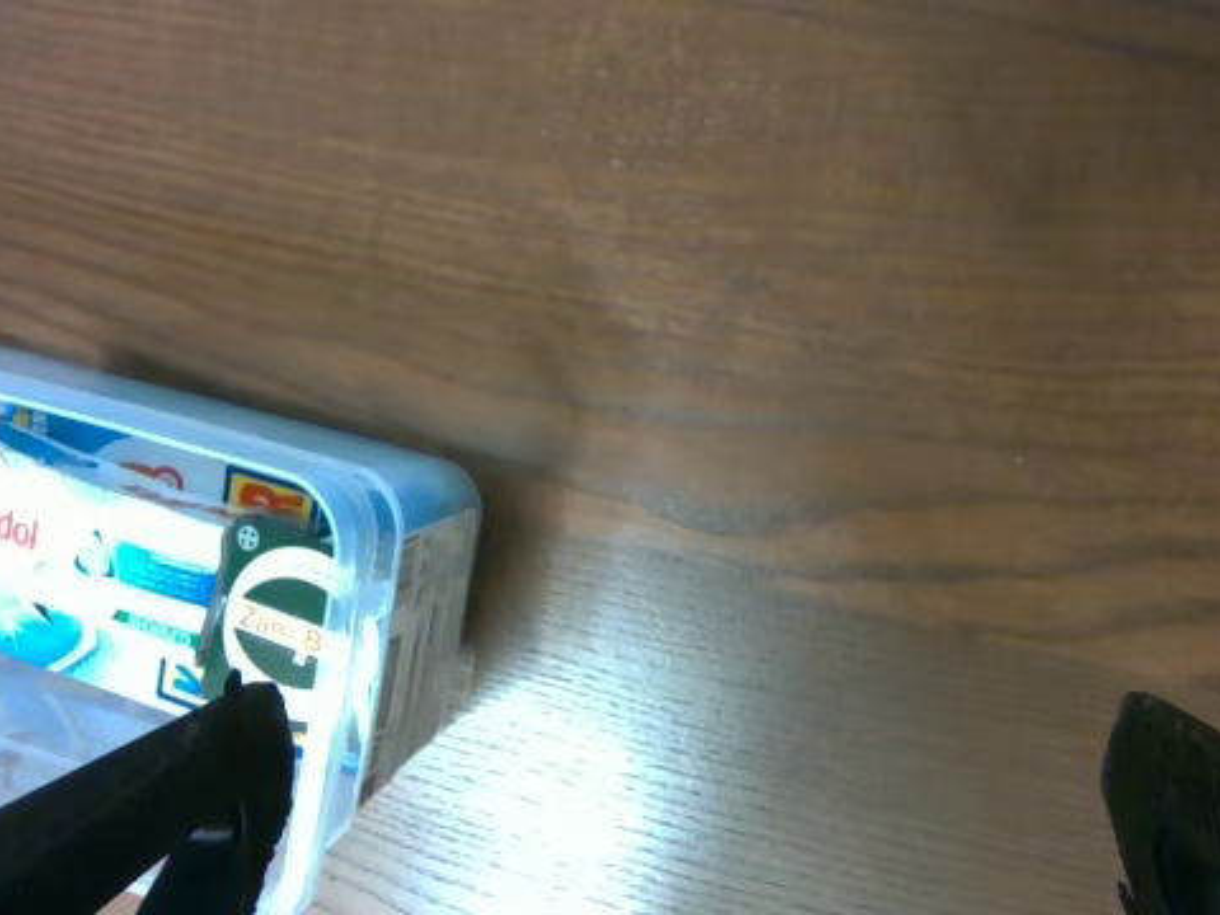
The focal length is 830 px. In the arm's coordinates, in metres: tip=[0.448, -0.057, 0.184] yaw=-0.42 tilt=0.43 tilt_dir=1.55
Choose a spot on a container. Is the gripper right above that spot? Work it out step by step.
Container: pixel (6, 715)
Spot straight below the gripper: (796, 534)
Gap right in the picture: about -0.310 m
Gap up in the picture: about -0.080 m
Picture right, in the arm's axes = (cos(yaw), sin(yaw)) = (cos(-0.42), sin(-0.42)) = (0.913, -0.408)
Picture up, in the arm's axes = (-sin(yaw), cos(yaw)) = (0.408, 0.913)
Move = gap right * picture right + gap up * picture up = -0.310 * (0.913, -0.408) + (-0.080) * (0.408, 0.913) = (-0.316, 0.053) m
Goal = tip + move = (0.448, -0.057) + (-0.316, 0.053) = (0.132, -0.004) m
Distance to move = sqrt((-0.316)^2 + 0.053^2) = 0.320 m
Lined up (within 0.02 m)? 0.320 >= 0.02, so no
